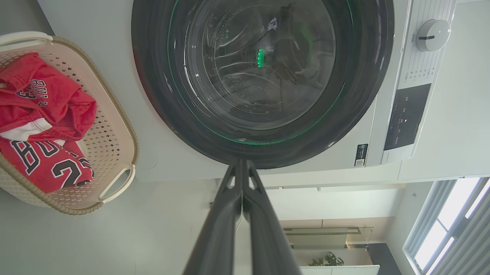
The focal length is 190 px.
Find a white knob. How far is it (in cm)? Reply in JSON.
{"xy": [433, 42], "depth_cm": 25.5}
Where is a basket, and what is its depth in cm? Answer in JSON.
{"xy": [109, 144], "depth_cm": 38.8}
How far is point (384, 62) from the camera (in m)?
0.26
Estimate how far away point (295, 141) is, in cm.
38.4
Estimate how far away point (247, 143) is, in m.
0.41
